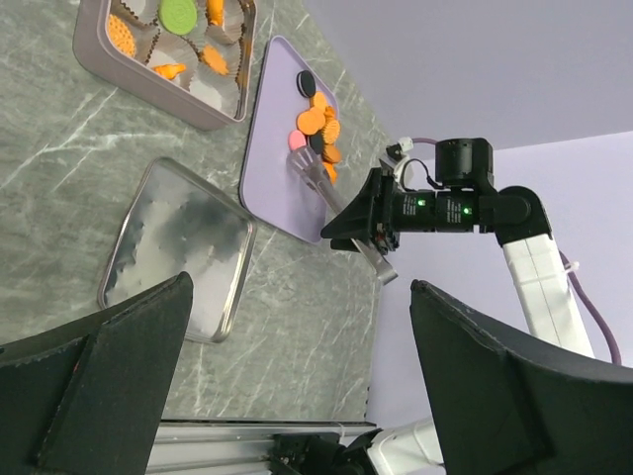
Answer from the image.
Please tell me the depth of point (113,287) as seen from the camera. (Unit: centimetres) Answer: 39.4
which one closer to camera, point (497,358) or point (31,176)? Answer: point (497,358)
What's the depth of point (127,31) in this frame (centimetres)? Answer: 39.5
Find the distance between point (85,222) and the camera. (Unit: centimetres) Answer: 37.4
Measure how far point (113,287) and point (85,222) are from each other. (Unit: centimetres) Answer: 7.1
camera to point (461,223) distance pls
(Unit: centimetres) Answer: 49.4
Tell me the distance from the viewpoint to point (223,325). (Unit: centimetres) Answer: 51.8
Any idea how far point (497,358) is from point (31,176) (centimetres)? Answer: 39.3
